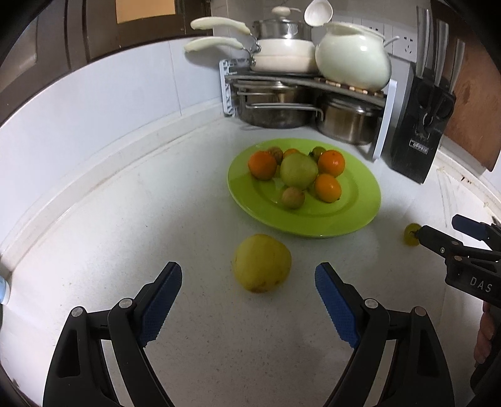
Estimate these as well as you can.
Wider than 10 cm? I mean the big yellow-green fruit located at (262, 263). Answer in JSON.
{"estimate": false}
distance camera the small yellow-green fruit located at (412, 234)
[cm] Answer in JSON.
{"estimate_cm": 17.3}
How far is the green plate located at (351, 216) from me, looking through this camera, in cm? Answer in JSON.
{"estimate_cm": 20.4}
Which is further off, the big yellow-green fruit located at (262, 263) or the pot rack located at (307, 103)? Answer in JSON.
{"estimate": "pot rack"}
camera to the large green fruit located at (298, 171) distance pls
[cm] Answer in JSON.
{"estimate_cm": 22.5}
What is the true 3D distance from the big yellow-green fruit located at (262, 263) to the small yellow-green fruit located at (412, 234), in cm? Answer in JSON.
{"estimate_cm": 19.5}
